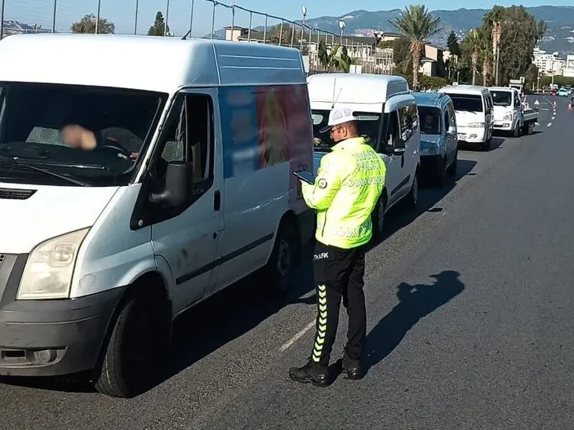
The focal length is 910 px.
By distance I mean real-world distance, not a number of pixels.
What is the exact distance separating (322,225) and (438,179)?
1174 centimetres

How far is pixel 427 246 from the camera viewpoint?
36.2 feet

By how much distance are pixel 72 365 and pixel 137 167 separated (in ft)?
4.24

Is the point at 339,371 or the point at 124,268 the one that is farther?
the point at 339,371

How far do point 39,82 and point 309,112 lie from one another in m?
3.38

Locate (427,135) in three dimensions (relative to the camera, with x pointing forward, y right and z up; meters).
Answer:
(17.41, 2.70, 1.52)

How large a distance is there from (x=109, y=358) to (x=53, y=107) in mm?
1834

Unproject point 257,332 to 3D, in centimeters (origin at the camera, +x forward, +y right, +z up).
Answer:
(705, -23, -91)

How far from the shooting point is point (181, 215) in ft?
19.2

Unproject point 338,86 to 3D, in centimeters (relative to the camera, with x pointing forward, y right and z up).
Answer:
(1342, 76, 192)

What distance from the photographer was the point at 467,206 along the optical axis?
585 inches

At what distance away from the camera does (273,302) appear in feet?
26.3

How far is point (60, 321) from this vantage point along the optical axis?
4.85 metres

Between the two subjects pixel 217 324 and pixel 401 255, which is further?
pixel 401 255

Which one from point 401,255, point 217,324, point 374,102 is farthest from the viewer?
point 374,102

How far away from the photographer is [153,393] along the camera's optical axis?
5569 millimetres

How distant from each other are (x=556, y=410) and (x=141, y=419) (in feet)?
8.20

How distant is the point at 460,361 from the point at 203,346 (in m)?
1.86

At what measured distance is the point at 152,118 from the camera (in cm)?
589

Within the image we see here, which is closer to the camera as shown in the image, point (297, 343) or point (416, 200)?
point (297, 343)

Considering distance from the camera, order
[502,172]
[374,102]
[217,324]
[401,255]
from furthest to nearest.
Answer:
[502,172]
[374,102]
[401,255]
[217,324]

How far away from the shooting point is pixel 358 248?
590 centimetres

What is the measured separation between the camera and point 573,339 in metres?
7.15
